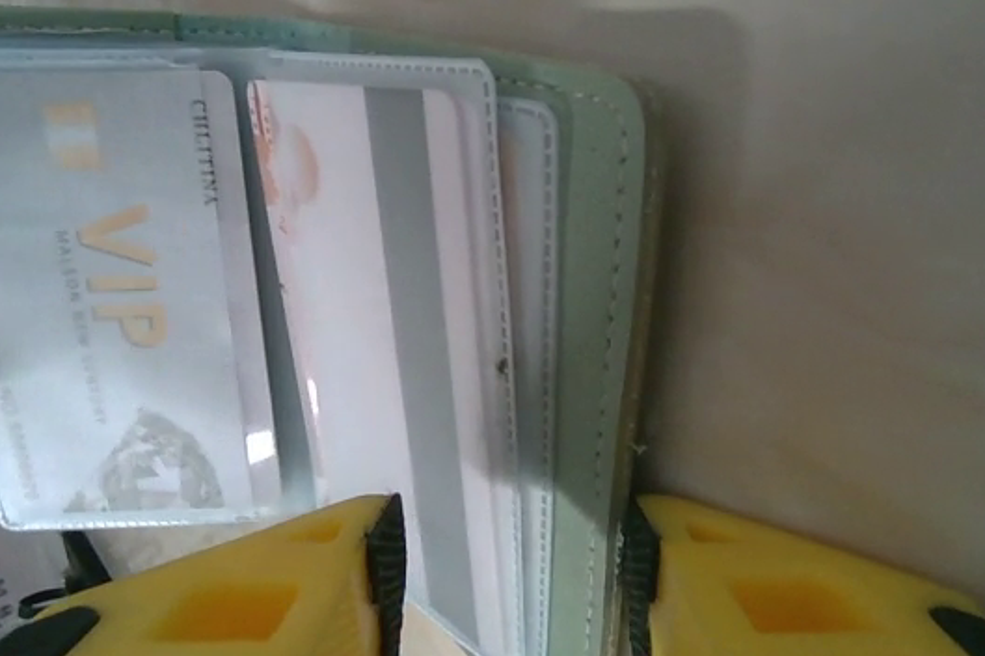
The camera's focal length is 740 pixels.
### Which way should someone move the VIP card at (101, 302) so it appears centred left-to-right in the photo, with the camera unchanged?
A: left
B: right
B: right

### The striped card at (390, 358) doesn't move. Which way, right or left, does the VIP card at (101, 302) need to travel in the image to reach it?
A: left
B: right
B: right

